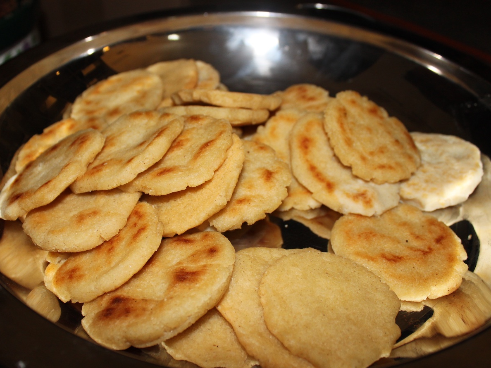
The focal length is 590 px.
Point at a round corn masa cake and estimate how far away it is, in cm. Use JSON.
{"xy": [163, 293], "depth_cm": 29.8}
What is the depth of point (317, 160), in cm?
38.6
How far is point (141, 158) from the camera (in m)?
0.326
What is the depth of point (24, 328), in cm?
25.6
